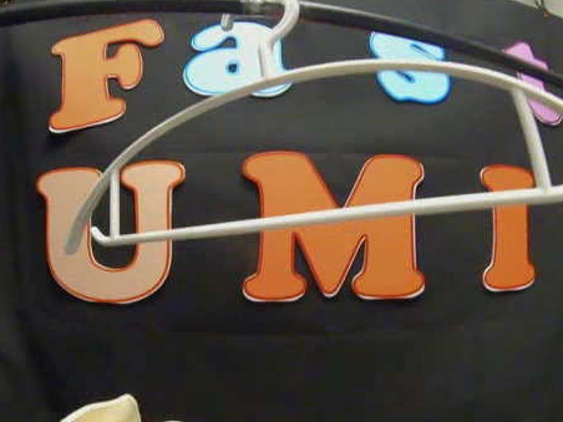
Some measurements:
Q: camera to the surface at (70, 152) distance pls
Tell me briefly.
A: 79.8cm or so.
Q: The surface at (440, 172) or the surface at (456, 39): which one is farther away from the camera? Tell me briefly.
A: The surface at (440, 172) is further.
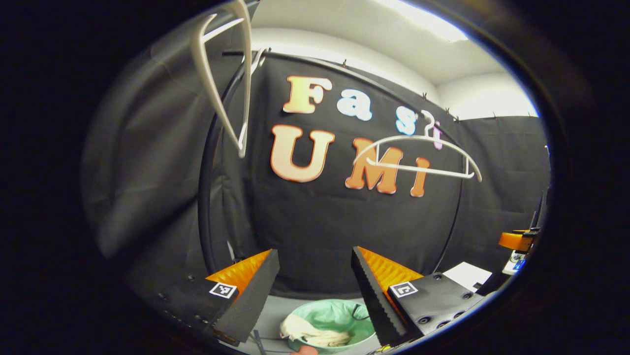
Q: camera to the surface at (355, 156) distance pls
Tell me briefly.
A: 86.4cm or so.
Q: The surface at (337, 219) or the surface at (231, 206): which one is farther away from the camera? Tell me briefly.
A: The surface at (337, 219) is further.
